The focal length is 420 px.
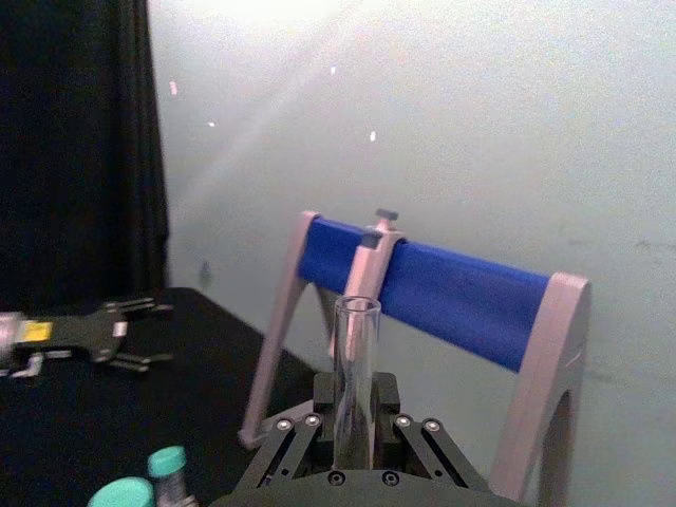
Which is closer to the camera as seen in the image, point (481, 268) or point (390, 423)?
point (390, 423)

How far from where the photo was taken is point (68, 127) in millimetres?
880

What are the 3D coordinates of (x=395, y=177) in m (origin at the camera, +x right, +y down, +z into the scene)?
(0.072, -0.091, 0.501)

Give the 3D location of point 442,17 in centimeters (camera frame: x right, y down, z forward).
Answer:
(10.9, -24.4, 42.5)

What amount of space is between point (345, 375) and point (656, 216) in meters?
0.304

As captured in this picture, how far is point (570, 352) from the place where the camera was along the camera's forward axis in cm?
27.0

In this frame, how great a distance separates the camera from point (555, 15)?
348 millimetres

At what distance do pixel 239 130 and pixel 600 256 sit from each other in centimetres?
60.1

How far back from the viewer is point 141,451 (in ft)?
1.510

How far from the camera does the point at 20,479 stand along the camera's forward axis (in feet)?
1.355

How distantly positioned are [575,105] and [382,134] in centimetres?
21.5

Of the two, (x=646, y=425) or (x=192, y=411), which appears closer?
(x=646, y=425)

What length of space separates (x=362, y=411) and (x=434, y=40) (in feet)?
1.358

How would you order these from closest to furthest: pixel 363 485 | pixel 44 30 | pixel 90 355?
pixel 363 485, pixel 90 355, pixel 44 30

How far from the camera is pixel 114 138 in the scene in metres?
0.948

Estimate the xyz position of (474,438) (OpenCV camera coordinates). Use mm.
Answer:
(155, 207, 462)

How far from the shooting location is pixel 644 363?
33.3cm

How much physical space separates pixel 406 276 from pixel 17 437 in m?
0.475

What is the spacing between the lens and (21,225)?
85.6 cm

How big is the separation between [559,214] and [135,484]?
38.9 cm

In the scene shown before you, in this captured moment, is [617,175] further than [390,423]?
Yes

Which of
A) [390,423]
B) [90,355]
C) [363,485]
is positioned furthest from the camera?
[90,355]

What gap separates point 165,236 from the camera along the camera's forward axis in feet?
3.423
